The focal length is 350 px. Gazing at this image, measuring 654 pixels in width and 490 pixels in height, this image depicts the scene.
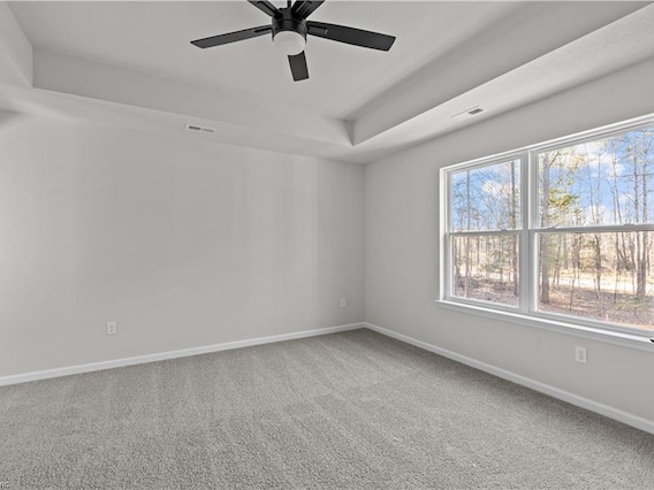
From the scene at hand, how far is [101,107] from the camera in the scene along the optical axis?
3027 mm

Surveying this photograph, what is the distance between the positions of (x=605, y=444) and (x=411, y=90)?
2986 mm

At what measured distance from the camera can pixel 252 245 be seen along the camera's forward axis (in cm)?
427

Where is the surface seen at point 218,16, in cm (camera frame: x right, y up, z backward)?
(-70, 148, -228)

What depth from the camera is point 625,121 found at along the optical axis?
231cm

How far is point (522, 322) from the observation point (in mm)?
2928

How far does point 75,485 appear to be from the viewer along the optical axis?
1.82m

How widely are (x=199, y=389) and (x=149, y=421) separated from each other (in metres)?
0.55

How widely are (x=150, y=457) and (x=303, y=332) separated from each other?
8.67 feet

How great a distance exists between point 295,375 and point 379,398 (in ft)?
2.89

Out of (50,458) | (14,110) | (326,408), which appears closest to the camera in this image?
(50,458)

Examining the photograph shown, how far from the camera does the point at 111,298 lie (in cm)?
355

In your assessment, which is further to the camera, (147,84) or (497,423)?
(147,84)

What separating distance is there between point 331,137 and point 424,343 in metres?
2.60

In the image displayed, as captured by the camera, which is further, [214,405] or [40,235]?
[40,235]

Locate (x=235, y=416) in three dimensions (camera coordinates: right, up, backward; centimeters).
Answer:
(-65, -123, -251)

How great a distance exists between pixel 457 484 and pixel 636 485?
90cm

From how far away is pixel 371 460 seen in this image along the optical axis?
1975mm

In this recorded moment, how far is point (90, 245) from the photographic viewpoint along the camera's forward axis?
3464 millimetres

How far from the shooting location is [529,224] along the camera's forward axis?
2.99 meters

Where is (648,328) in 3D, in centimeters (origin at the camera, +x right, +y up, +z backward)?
(216, -56, -226)

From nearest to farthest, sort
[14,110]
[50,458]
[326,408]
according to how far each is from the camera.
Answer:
[50,458]
[326,408]
[14,110]

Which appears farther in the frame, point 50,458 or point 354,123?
point 354,123
